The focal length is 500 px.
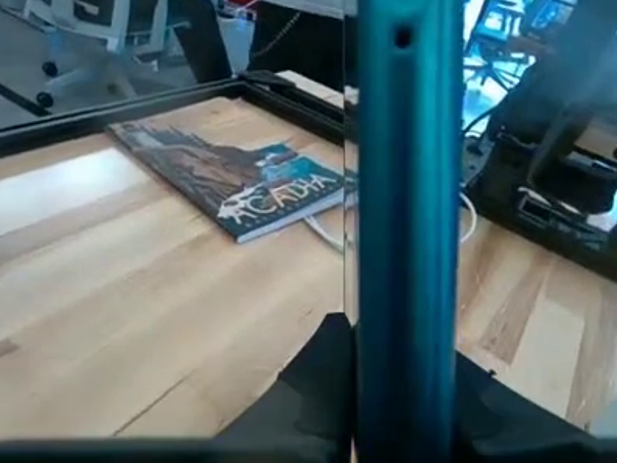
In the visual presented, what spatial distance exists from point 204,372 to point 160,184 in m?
0.23

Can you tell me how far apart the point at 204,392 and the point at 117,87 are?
269.8cm

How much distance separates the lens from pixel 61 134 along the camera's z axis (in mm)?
513

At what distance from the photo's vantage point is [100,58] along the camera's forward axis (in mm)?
2524

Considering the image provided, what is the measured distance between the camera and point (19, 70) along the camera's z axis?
2696 millimetres

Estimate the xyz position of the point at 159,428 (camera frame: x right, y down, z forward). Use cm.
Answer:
(-8.3, 11.0, 27.9)

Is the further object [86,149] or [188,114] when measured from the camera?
[188,114]

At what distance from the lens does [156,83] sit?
2.79m

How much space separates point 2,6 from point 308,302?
3967 millimetres

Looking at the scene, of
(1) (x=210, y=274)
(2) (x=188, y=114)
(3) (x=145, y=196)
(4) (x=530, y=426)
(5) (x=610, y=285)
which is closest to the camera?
(4) (x=530, y=426)

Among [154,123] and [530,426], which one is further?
[154,123]

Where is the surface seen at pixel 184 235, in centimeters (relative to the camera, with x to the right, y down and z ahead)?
(-10.6, 0.4, 43.4)

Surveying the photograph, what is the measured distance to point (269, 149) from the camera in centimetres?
58.7

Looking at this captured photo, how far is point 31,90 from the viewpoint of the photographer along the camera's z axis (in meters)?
2.54

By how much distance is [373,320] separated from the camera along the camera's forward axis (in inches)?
2.53

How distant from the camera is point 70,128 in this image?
52.3 cm

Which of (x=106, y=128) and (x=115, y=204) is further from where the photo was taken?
(x=106, y=128)

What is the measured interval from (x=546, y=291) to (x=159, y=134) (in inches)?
17.35

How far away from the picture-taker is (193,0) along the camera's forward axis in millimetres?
2621

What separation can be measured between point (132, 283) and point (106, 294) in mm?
21

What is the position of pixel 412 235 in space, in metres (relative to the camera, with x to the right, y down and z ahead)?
(0.013, 0.001, 0.062)

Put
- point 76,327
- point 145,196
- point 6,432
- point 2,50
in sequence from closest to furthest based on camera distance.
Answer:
point 6,432, point 76,327, point 145,196, point 2,50

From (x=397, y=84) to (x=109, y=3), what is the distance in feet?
8.48
